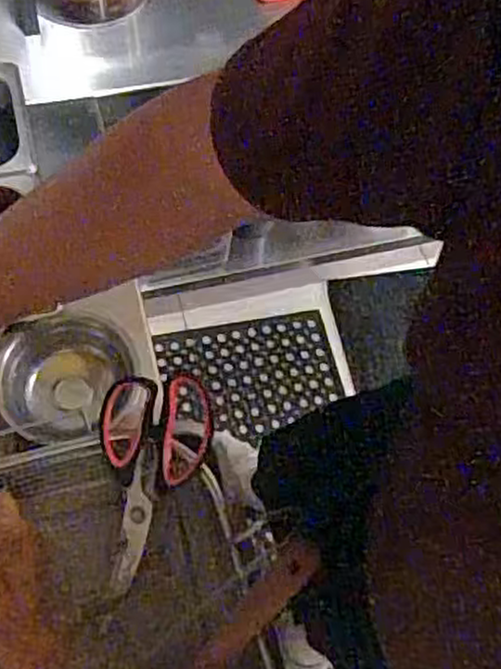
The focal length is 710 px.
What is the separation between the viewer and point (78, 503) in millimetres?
626

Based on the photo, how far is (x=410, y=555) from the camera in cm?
52.3

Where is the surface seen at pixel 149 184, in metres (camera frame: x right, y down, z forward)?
(-0.077, -0.116, 0.520)

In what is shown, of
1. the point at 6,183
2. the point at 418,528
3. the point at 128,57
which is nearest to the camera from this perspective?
the point at 418,528

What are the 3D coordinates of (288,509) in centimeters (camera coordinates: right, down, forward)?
(2.5, 12.6, 57.1)

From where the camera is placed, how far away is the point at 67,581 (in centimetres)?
60.4

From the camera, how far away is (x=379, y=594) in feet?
1.736

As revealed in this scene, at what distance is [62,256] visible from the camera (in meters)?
0.514

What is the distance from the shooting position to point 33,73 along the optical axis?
0.914 metres

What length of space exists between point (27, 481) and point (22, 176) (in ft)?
0.997

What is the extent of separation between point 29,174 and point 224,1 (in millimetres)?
423

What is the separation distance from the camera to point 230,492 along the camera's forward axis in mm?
592

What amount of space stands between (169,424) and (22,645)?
0.655 feet

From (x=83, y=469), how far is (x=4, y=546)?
8.7cm

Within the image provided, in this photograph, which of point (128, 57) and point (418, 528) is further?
point (128, 57)

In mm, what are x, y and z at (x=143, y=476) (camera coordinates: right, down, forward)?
(-90, 110, 596)

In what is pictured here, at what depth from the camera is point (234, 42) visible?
930 mm

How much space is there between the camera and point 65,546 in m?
0.612

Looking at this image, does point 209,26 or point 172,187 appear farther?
point 209,26

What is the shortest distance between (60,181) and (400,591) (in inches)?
14.44

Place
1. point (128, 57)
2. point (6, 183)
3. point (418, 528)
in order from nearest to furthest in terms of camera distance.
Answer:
1. point (418, 528)
2. point (6, 183)
3. point (128, 57)

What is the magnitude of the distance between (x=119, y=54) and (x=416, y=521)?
67.6cm
